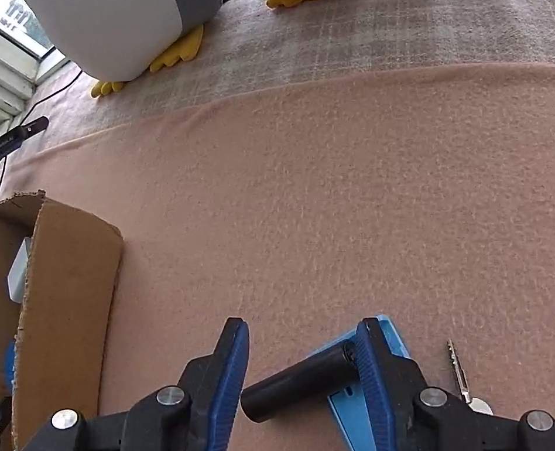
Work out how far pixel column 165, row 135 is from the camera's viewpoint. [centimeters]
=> Around 23.9 centimeters
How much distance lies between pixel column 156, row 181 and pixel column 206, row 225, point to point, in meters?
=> Around 0.062 meters
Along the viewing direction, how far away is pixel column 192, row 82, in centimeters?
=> Around 25.2 centimeters
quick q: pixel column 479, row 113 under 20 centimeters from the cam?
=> Yes
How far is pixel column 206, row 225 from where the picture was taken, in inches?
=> Around 7.6 inches
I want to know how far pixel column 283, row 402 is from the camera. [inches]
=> Around 5.0 inches
